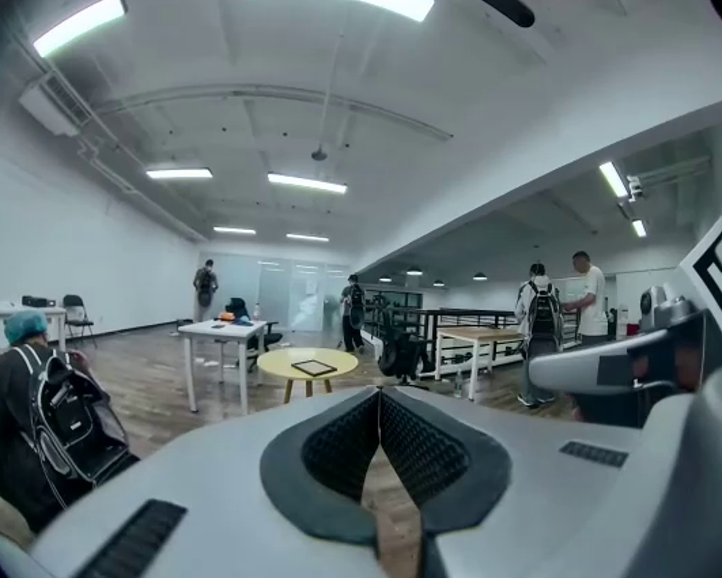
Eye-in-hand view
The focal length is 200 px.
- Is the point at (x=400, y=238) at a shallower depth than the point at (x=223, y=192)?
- yes
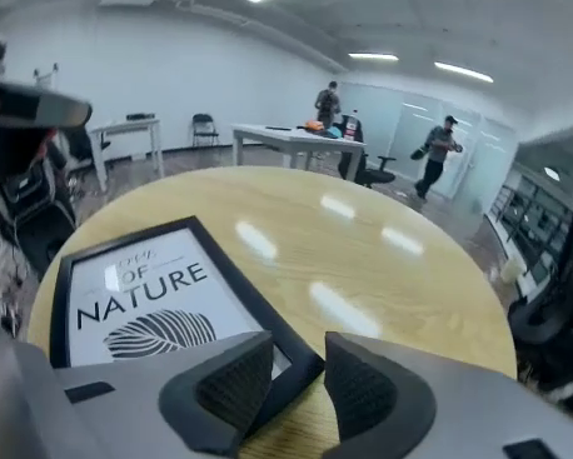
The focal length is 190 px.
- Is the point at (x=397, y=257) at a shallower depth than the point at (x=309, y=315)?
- no
